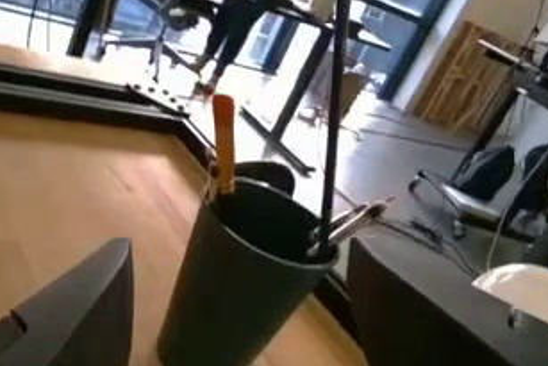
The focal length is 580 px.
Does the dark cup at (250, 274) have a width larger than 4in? No
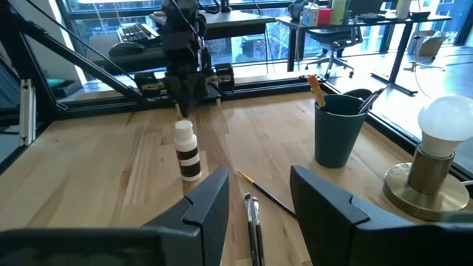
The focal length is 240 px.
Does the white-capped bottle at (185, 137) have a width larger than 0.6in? Yes
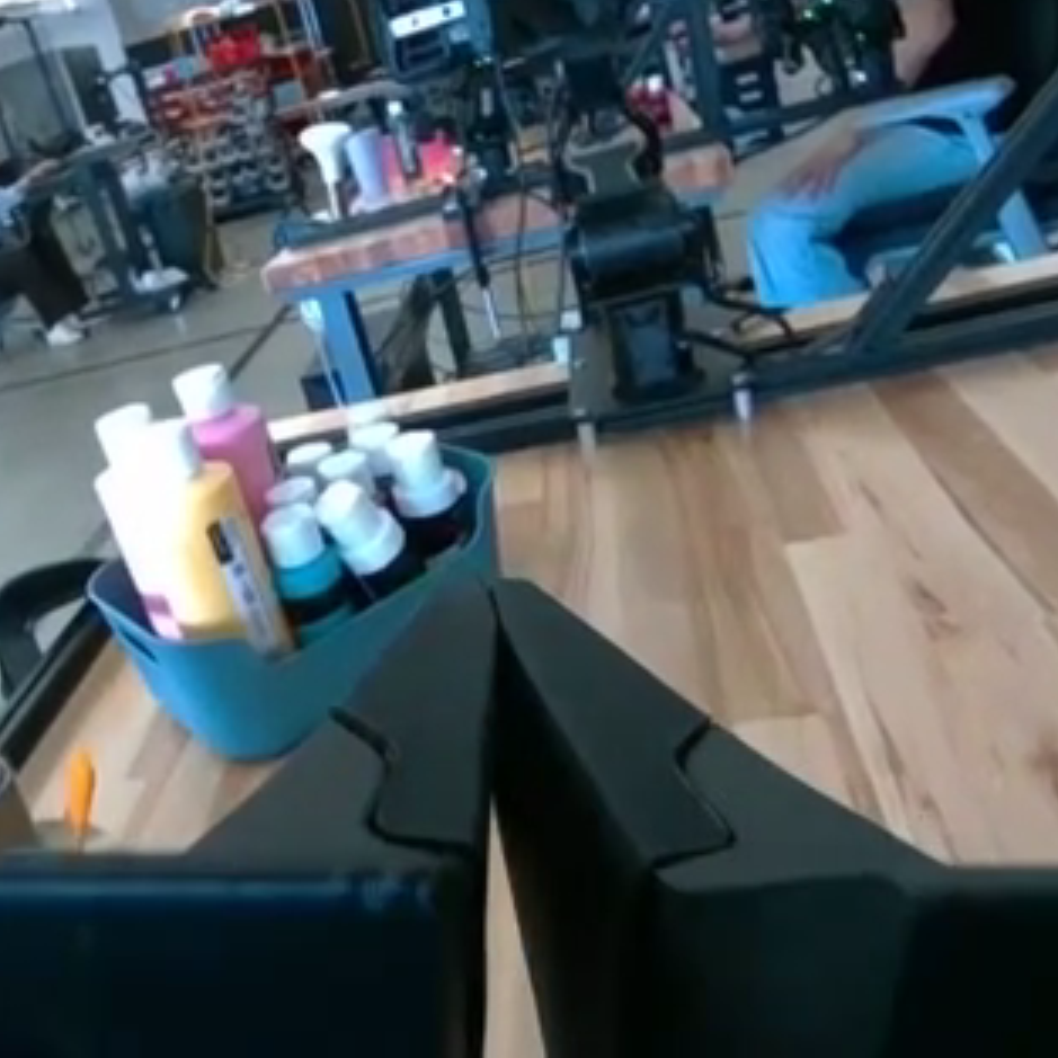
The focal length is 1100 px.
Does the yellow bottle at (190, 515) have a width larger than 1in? Yes
